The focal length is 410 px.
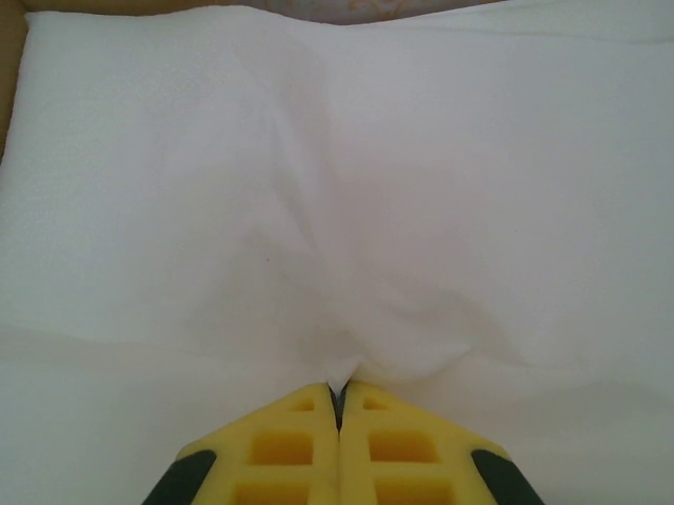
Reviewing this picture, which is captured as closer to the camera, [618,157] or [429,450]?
[429,450]

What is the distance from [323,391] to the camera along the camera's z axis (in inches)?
3.29

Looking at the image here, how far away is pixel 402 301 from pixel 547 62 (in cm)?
7.8

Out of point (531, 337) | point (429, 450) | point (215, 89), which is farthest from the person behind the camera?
point (215, 89)

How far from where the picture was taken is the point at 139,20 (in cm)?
12.5

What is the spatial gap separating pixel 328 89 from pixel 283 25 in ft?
0.091

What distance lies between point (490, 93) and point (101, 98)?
11.0 centimetres

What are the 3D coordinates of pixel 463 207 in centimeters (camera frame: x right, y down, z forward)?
(3.1, -1.0, 10.3)

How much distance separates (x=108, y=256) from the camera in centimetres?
10.4

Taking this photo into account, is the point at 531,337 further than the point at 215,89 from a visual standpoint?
No

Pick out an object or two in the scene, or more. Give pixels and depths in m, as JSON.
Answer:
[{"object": "napkin", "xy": [337, 210], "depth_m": 0.106}]

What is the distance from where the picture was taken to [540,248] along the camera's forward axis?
97 millimetres

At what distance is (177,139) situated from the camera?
112 mm

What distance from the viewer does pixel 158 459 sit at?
89mm

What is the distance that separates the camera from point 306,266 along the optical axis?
10.3 cm

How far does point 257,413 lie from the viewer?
0.075 metres

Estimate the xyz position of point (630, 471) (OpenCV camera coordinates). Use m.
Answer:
(0.058, 0.044, 0.081)
